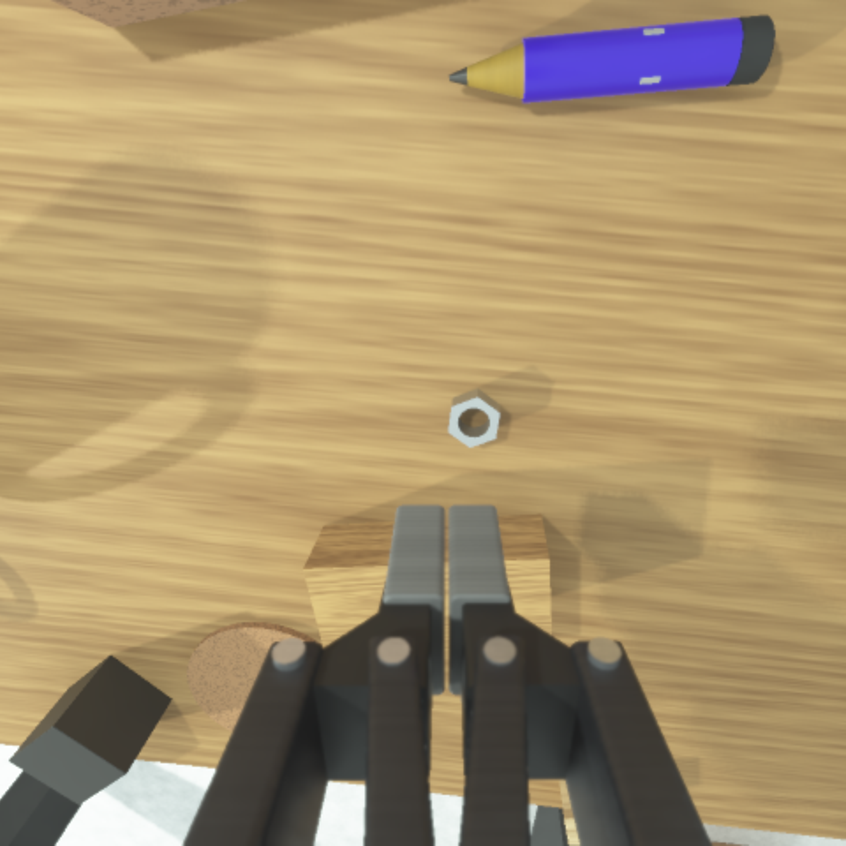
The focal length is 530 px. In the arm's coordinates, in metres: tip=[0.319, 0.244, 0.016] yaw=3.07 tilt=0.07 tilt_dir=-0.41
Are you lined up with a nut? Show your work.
Nut: pixel (474, 432)
Where the gripper would land: (462, 388)
Gap right in the image ≈ 0.005 m
Gap up in the image ≈ -0.017 m
Image right, in the arm's axes = (cos(yaw), sin(yaw)) = (cos(3.07), sin(3.07)) = (-0.997, 0.072)
Image up, in the arm's axes = (-sin(yaw), cos(yaw)) = (-0.072, -0.997)
Move = gap right × image right + gap up × image up = 0.005 × (-0.997, 0.072) + (-0.017) × (-0.072, -0.997) = (-0.004, 0.017) m
New position = tip + move = (0.319, 0.244) + (-0.004, 0.017) = (0.315, 0.261) m
Length of the move = √((-0.004)² + 0.017²) = 0.017 m
Lined up (within 0.02 m)? 0.017 < 0.02, so yes
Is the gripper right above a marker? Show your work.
Marker: pixel (628, 60)
Where the gripper would land: (462, 388)
Gap right in the image ≈ 0.048 m
Gap up in the image ≈ 0.109 m
Image right, in the arm's axes = (cos(yaw), sin(yaw)) = (cos(3.07), sin(3.07)) = (-0.997, 0.072)
Image up, in the arm's axes = (-sin(yaw), cos(yaw)) = (-0.072, -0.997)
Move = gap right × image right + gap up × image up = 0.048 × (-0.997, 0.072) + 0.109 × (-0.072, -0.997) = (-0.056, -0.105) m
New position = tip + move = (0.319, 0.244) + (-0.056, -0.105) = (0.263, 0.139) m
Length of the move = √((-0.056)² + (-0.105)²) = 0.119 m
Lined up (within 0.02 m)? 0.119 ≥ 0.02, so no
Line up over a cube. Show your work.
Cube: pixel (92, 732)
Where the gripper would land: (462, 388)
Gap right in the image ≈ -0.180 m
Gap up in the image ≈ -0.169 m
Image right, in the arm's axes = (cos(yaw), sin(yaw)) = (cos(3.07), sin(3.07)) = (-0.997, 0.072)
Image up, in the arm's axes = (-sin(yaw), cos(yaw)) = (-0.072, -0.997)
Move = gap right × image right + gap up × image up = -0.180 × (-0.997, 0.072) + (-0.169) × (-0.072, -0.997) = (0.192, 0.156) m
New position = tip + move = (0.319, 0.244) + (0.192, 0.156) = (0.511, 0.400) m
Length of the move = √(0.192² + 0.156²) = 0.247 m
Lined up before moving (within 0.02 m)? 0.247 ≥ 0.02, so no
